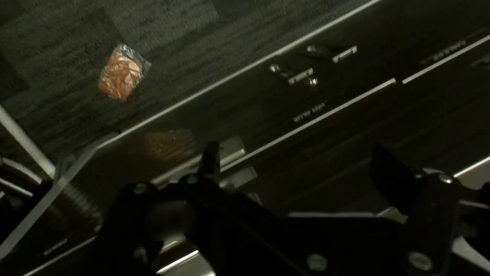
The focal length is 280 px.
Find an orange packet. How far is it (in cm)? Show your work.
Pixel: (121, 74)
Edge pixels: (107, 95), (136, 52)
Span in pixels = sqrt((136 - 107)**2 + (95 - 52)**2) = 52 px
True span ~ 19.2 cm
Distance from the camera = focal length * true span / span in pixels = 280 * 19.2 / 52 = 103.4 cm
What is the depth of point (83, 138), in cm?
107.6
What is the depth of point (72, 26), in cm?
94.1
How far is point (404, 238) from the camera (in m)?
0.077
